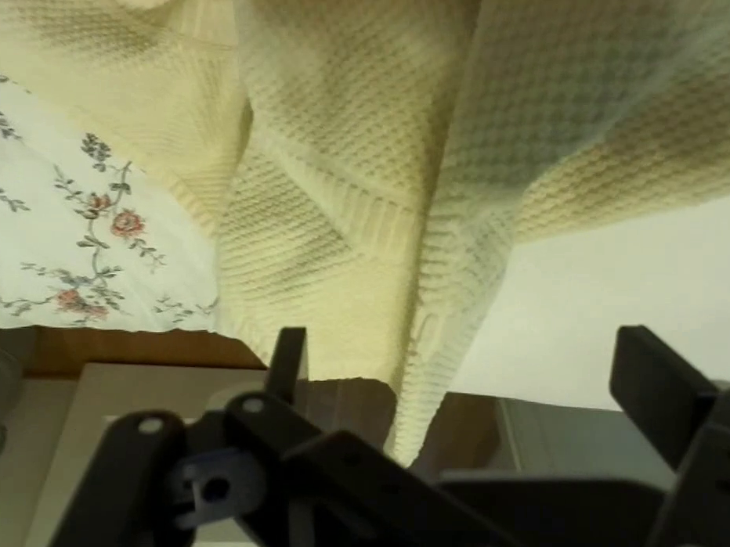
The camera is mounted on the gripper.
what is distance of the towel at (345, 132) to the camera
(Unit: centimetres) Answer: 22 cm
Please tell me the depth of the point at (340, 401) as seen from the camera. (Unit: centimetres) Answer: 210 cm
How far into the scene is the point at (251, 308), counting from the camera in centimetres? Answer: 29 cm
